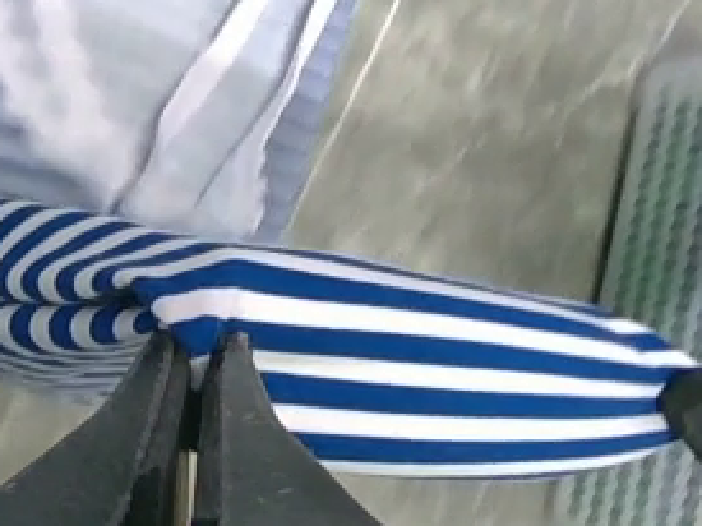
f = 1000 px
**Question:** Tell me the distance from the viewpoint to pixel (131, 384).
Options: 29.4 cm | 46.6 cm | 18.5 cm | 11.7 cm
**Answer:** 11.7 cm

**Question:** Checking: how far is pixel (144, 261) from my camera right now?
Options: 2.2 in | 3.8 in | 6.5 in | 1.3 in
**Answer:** 6.5 in

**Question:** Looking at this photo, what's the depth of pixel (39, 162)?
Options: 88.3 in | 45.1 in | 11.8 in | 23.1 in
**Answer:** 11.8 in

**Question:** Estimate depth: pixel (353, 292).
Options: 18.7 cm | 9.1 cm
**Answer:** 18.7 cm

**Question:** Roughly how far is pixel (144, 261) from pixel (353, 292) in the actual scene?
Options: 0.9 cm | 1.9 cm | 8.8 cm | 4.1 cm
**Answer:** 4.1 cm

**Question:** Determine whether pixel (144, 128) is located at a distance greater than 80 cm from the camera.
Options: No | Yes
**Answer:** No

